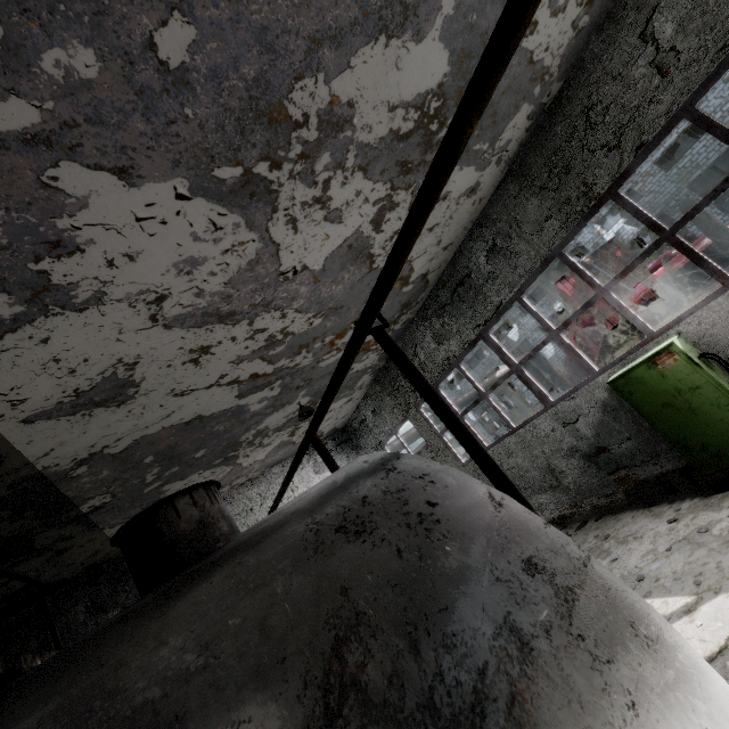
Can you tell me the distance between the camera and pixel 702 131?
3162cm

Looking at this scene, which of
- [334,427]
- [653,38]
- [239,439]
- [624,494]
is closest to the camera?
[653,38]

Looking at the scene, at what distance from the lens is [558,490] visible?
9.29 meters

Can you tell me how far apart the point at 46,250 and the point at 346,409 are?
11.9 m

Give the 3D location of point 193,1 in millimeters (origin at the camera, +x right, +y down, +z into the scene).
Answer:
(-1271, -2690, 2703)

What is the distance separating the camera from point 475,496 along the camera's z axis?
201 cm

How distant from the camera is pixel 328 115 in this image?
4.09 m

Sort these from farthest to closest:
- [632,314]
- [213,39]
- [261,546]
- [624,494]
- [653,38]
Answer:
[624,494], [632,314], [653,38], [213,39], [261,546]

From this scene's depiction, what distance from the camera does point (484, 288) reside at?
349 inches

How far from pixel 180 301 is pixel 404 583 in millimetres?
4602

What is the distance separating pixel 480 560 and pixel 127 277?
4478 mm

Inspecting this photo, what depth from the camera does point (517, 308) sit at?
110 feet

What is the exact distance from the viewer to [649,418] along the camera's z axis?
671cm

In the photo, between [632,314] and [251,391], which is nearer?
[632,314]

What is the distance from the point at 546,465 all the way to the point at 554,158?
22.9 feet

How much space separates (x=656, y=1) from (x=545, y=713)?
8288 mm

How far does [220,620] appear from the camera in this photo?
1595 millimetres

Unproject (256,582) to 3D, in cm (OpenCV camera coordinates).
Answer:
(-52, 105, 175)

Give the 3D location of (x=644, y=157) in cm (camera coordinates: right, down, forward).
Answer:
(453, -335, 591)

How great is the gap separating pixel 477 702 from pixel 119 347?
5343 millimetres

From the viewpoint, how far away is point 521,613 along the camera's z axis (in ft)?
4.90

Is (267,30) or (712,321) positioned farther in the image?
(712,321)

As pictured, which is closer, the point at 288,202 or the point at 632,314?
the point at 288,202
